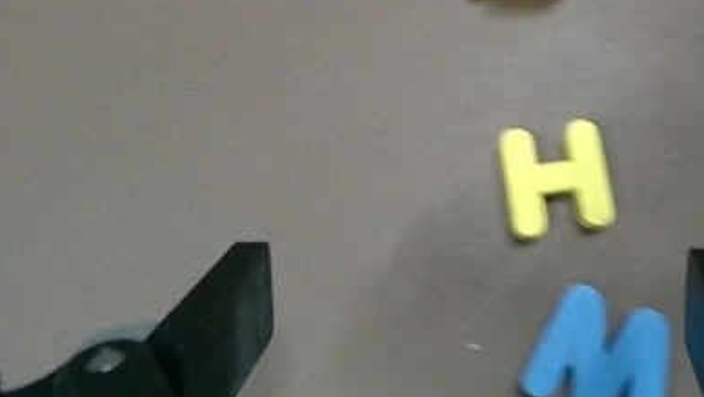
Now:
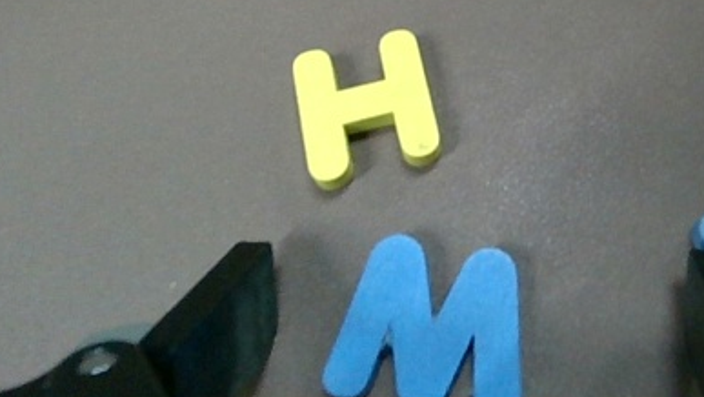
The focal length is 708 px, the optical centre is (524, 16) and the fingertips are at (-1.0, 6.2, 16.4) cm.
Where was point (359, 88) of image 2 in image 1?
[552, 164]
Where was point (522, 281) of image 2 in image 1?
[671, 332]
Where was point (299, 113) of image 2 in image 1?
[505, 178]
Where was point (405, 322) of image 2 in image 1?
[583, 351]
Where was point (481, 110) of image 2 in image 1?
[641, 190]
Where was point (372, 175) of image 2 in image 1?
[557, 232]
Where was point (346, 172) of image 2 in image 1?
[541, 229]
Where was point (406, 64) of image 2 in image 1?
[588, 149]
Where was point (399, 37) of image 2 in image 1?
[583, 126]
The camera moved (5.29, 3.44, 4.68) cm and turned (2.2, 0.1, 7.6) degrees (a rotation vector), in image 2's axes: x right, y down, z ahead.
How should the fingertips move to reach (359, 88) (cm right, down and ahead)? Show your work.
Match in image 1: (552, 164)
Lens distortion: small
With the camera's turn undone = (552, 164) rotated by (-2.2, -0.1, -7.6) degrees = (572, 188)
Parallax in x = 572 - 359 = 213 px
Pixels from centre = 572 - 524 = 48 px
Depth = (focal length * move right - pixels from centre * move ahead) / parallax = (708 * 5.29 - 48 * 4.68) / 213 = (3745.32 - 224.64) / 213 = 3520.68 / 213 = 16.5 cm
Right of the camera = (x - centre x) * depth / focal length = (359 - 524) * 16.5 / 708 = -3.8 cm
Down from the camera = (y - centre y) * depth / focal length = (88 - 16) * 16.5 / 708 = 1.7 cm
From the fingertips = (right, down, depth) - fingertips = (-3.8, 1.7, 16.5) - (-1.0, 6.2, 16.4) = (-2.8, -4.5, 0.1) cm
Between the fingers? no
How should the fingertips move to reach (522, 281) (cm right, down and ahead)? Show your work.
Match in image 1: (671, 332)
Lens distortion: small
With the camera's turn undone = (671, 332) rotated by (-2.2, -0.1, -7.6) degrees = (715, 342)
Parallax in x = 715 - 522 = 193 px
Pixels from centre = 715 - 524 = 191 px
Depth = (focal length * move right - pixels from centre * move ahead) / parallax = (708 * 5.29 - 191 * 4.68) / 193 = (3745.32 - 893.88) / 193 = 2851.44 / 193 = 14.8 cm
Right of the camera = (x - centre x) * depth / focal length = (522 - 524) * 14.8 / 708 = 0.0 cm
Down from the camera = (y - centre y) * depth / focal length = (281 - 16) * 14.8 / 708 = 5.5 cm
From the fingertips = (right, down, depth) - fingertips = (0.0, 5.5, 14.8) - (-1.0, 6.2, 16.4) = (1.0, -0.7, -1.6) cm
Between the fingers? yes
